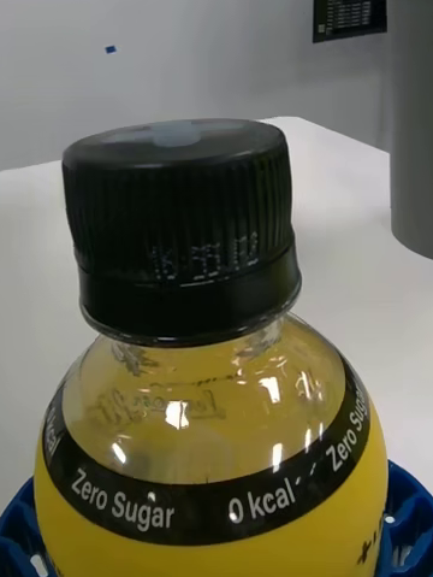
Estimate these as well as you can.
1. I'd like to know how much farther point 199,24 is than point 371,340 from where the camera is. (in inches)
Roughly 51.0 in.
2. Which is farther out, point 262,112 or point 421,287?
Point 262,112.
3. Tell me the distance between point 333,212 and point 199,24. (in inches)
Roughly 54.8 in.
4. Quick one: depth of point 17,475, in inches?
Roughly 10.7 in.
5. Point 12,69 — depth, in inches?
Roughly 59.2 in.
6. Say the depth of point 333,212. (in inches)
Roughly 21.3 in.
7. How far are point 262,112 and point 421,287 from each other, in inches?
Roughly 64.6 in.
